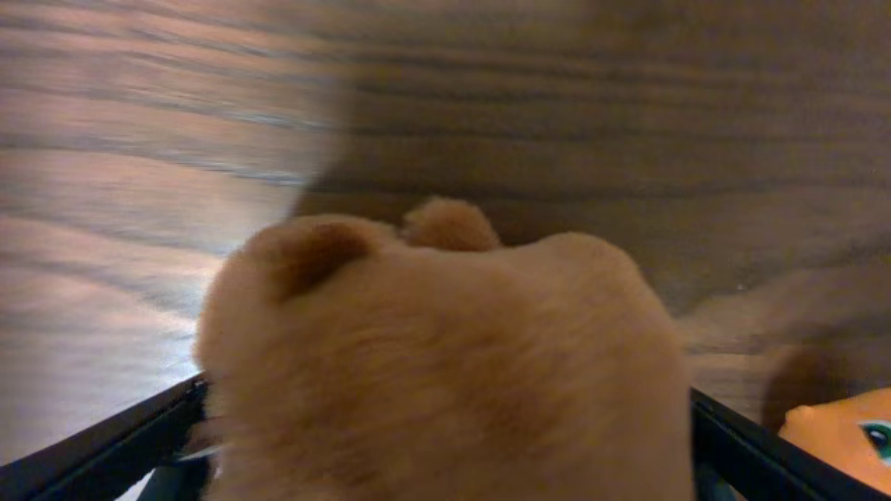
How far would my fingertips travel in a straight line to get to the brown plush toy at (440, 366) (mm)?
23 mm
